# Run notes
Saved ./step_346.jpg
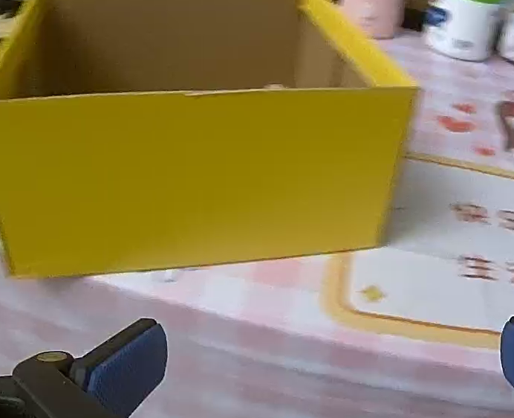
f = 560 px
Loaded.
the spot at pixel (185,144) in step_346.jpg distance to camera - 11in
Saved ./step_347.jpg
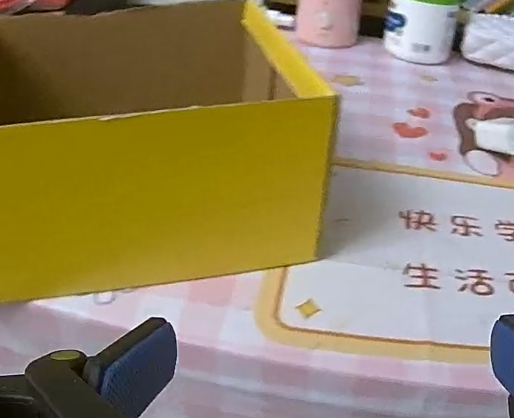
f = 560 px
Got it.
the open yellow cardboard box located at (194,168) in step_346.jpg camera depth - 12in
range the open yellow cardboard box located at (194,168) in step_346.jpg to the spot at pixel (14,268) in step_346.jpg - 5in
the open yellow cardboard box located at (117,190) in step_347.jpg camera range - 12in
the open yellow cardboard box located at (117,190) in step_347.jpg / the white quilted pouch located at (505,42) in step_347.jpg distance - 23in
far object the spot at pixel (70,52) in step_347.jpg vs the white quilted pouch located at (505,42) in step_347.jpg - the white quilted pouch located at (505,42) in step_347.jpg
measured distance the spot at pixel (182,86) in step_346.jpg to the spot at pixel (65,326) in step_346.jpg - 9in
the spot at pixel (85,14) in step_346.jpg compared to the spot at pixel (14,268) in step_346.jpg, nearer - the spot at pixel (14,268) in step_346.jpg
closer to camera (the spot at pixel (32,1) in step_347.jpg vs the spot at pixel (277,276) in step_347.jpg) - the spot at pixel (277,276) in step_347.jpg
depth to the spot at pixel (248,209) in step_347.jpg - 13in
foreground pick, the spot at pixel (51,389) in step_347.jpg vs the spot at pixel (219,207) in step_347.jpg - the spot at pixel (51,389) in step_347.jpg
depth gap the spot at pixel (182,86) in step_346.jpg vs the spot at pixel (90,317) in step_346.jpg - 6in
